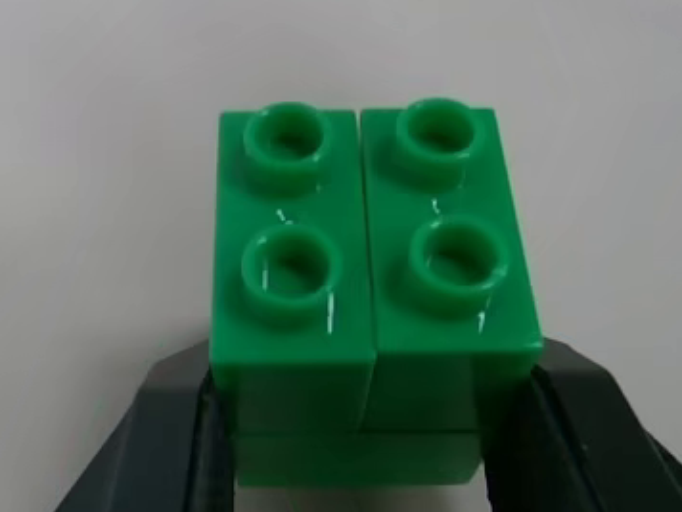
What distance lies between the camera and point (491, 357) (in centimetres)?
7.7

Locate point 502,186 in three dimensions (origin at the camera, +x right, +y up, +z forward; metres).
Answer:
(0.018, 0.008, 0.088)

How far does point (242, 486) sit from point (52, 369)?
35 millimetres

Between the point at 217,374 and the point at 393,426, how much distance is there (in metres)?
0.023

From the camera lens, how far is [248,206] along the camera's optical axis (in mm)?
85

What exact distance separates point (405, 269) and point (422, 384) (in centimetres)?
1.2

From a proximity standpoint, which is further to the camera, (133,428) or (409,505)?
(409,505)

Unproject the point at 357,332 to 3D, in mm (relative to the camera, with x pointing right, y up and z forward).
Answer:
(2, -8, 77)

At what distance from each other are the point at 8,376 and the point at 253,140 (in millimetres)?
55

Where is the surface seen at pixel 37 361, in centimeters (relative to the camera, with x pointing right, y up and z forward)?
(-4.6, -1.6, 11.0)

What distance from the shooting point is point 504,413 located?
0.087 metres

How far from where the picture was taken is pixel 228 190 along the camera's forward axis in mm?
86

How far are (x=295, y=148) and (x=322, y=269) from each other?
1.9cm

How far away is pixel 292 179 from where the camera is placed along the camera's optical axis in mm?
84

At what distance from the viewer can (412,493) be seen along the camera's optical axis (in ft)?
0.320

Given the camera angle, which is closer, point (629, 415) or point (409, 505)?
point (629, 415)

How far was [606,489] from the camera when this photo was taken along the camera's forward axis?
6.6 centimetres

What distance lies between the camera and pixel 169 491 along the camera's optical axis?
0.065m

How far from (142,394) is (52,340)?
4.1 cm

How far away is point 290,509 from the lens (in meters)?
0.095
